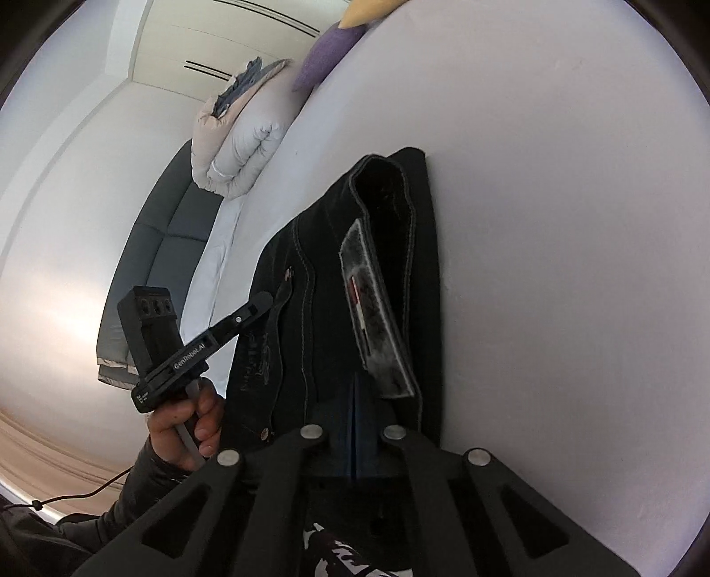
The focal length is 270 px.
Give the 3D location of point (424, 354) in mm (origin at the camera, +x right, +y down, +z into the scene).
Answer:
(34, 24, 133)

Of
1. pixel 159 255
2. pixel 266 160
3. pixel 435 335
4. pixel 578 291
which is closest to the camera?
pixel 578 291

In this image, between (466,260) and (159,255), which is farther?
(159,255)

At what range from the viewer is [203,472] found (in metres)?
0.061

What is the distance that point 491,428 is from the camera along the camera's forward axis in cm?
10.1

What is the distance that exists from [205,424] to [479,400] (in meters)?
0.241

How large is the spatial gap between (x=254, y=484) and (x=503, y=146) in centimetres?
19.7

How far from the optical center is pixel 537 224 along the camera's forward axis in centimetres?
10.3

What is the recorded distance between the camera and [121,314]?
19.4 cm

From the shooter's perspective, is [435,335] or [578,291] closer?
[578,291]

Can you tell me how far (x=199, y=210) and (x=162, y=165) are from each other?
658 millimetres

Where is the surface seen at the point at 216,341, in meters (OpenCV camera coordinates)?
(-0.130, 0.032, 0.230)

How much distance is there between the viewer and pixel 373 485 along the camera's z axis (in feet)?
0.230

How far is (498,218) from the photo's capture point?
0.400 ft

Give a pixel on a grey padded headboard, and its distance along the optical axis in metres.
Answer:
(163, 231), 1.367 metres

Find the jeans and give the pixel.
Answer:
(320, 284)

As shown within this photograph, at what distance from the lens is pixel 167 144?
154.3 cm

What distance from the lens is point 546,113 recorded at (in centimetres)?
9.9

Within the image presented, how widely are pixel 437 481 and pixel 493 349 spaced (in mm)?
70
